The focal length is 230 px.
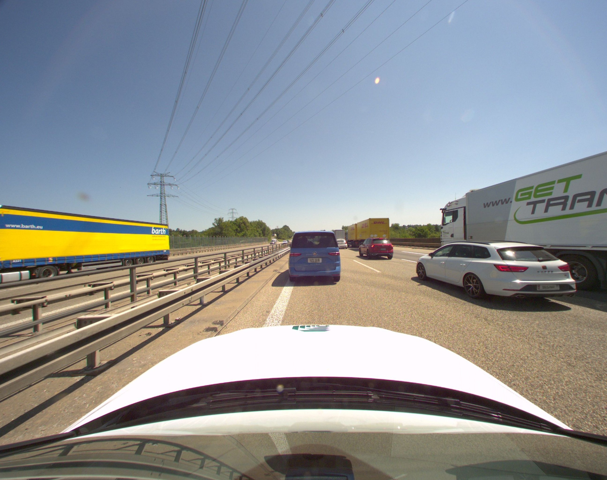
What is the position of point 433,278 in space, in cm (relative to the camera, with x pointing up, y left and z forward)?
(-131, -424, 765)

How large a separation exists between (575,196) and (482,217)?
3.37 meters

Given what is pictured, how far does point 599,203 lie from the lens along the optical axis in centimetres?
584

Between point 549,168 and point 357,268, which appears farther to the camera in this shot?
point 357,268

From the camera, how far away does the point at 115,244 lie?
1793cm

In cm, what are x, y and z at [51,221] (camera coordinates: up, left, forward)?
(103, 1524, 1353)

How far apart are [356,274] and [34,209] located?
706 inches

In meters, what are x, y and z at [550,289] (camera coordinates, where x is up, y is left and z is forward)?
(-1.03, -4.97, 4.65)

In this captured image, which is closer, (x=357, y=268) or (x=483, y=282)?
(x=483, y=282)

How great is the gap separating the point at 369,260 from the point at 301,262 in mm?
9539

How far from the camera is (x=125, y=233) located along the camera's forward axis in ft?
62.2

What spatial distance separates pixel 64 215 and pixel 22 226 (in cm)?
221

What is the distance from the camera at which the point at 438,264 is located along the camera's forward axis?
7.26 metres

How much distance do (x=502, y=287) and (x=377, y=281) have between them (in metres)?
3.68

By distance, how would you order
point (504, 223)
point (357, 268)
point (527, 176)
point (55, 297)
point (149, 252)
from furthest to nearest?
point (149, 252) → point (357, 268) → point (504, 223) → point (527, 176) → point (55, 297)

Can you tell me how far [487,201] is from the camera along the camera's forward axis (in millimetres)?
9464

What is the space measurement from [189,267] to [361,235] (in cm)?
2748

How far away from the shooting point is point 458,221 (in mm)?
11455

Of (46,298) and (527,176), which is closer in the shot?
(46,298)

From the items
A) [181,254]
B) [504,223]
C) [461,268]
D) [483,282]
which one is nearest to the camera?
[483,282]

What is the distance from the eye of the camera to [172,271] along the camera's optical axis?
7597mm

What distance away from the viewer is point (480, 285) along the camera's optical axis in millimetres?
5487

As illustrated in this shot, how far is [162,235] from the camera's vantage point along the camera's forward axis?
23.7m
